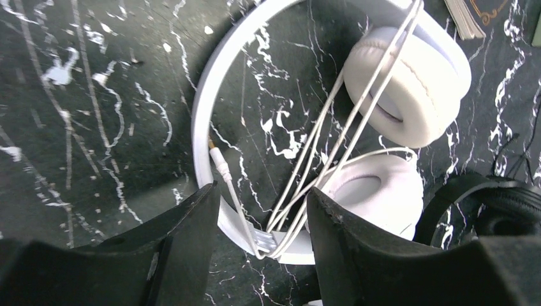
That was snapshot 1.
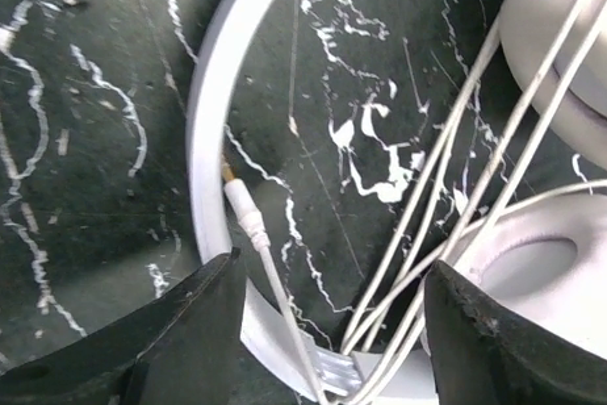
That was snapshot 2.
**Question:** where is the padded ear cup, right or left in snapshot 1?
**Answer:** right

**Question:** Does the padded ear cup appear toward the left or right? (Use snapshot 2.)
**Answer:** right

